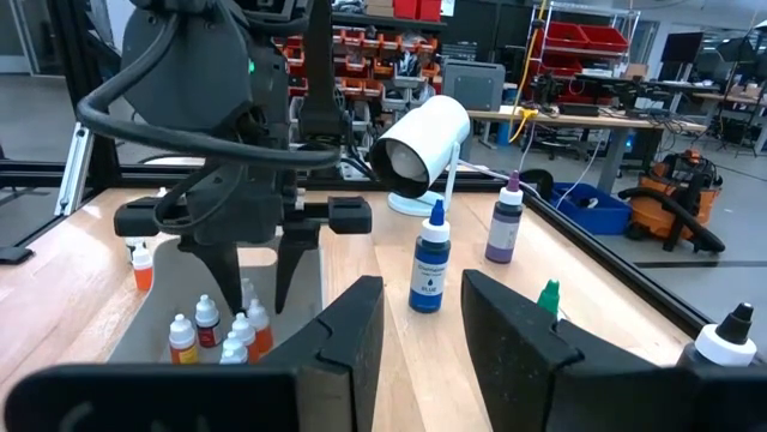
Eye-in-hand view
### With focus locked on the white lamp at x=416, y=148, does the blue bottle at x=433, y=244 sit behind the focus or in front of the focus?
in front of the focus

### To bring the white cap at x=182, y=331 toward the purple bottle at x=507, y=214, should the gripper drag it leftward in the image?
no

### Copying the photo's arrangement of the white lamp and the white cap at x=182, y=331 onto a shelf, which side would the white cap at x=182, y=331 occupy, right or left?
left

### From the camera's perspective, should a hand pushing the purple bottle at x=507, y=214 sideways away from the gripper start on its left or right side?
left

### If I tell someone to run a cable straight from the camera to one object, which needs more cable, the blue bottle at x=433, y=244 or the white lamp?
the white lamp

